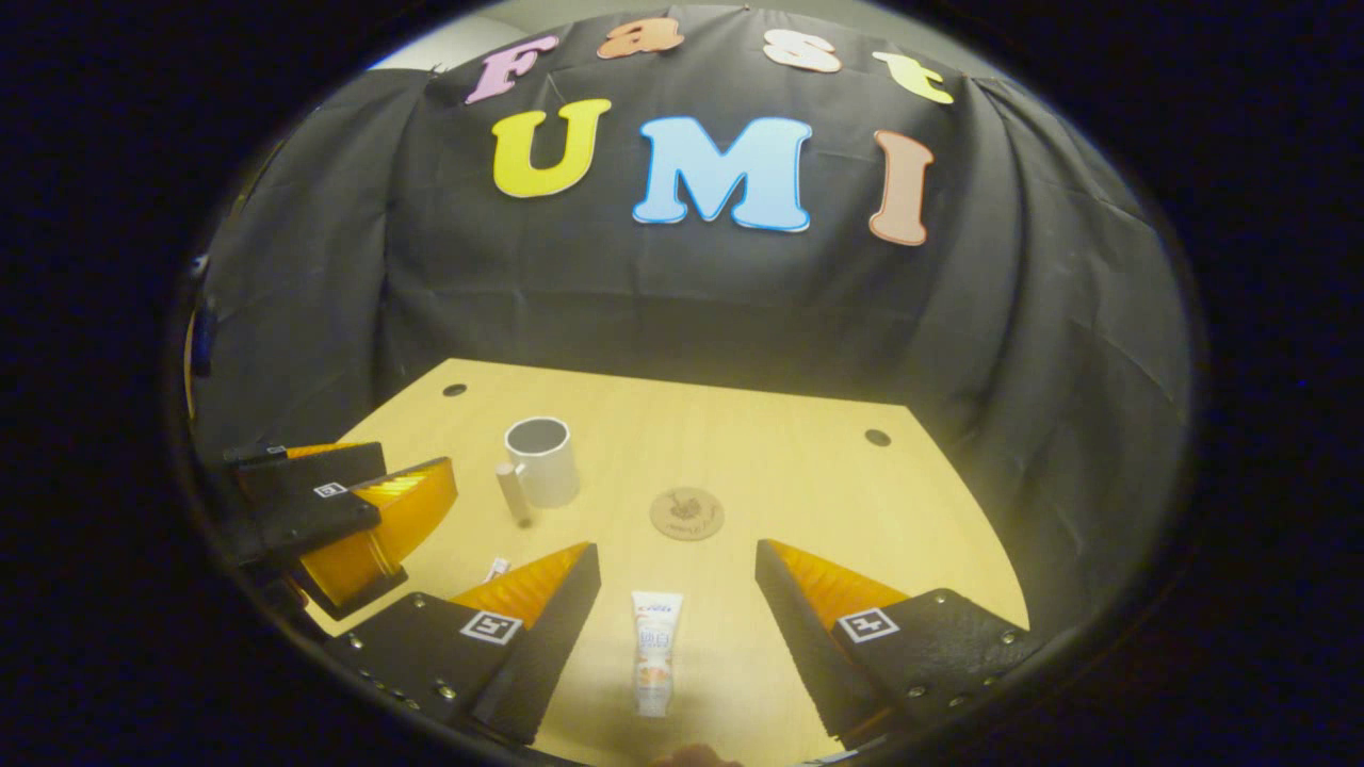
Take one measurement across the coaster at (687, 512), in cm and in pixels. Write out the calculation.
True size ≈ 9.2 cm
Edges: (649, 514), (724, 514)
Apparent size = 724 - 649 = 75 px
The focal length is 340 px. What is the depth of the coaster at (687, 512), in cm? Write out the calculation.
Depth = focal length × true size / apparent size = 340 × 9.2 / 75 = 41.7 cm
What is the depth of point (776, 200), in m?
0.57
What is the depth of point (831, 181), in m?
0.52
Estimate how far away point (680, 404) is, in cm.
67.4
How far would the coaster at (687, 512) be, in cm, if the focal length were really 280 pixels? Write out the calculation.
Depth = focal length × true size / apparent size = 280 × 9.2 / 75 = 34.3 cm
